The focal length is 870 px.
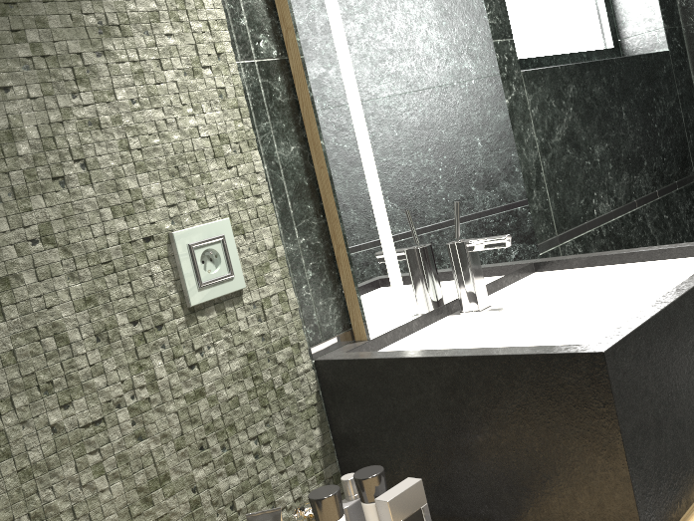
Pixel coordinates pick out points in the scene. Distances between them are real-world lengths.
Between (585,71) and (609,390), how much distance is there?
5.17 feet

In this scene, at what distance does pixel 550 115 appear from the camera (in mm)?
2414

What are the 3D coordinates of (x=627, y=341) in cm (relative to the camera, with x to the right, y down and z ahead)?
(43, 12, 131)

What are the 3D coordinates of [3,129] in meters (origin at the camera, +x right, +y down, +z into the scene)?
(-0.49, -0.19, 1.30)

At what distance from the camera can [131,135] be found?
4.74 ft

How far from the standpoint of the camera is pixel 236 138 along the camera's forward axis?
160 cm

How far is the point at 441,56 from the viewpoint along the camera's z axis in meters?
1.99

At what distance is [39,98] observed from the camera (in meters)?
1.34

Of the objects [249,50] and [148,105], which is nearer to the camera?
[148,105]

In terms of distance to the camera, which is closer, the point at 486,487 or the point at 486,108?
the point at 486,487

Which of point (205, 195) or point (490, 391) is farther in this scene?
point (205, 195)

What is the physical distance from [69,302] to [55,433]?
19 cm

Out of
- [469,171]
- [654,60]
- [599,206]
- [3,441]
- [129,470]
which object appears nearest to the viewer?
[3,441]

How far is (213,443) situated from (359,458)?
11.8 inches

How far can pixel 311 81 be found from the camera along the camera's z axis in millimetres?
1686

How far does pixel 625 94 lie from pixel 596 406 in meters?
1.76

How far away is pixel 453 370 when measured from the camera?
4.78 feet

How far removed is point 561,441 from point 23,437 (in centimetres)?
79

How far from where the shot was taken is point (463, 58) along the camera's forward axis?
206cm

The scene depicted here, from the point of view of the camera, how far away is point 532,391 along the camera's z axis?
53.5 inches

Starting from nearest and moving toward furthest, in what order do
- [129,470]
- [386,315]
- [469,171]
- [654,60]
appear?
[129,470], [386,315], [469,171], [654,60]

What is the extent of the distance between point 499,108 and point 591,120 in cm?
58

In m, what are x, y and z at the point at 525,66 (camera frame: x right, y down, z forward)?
(0.56, -0.61, 2.69)
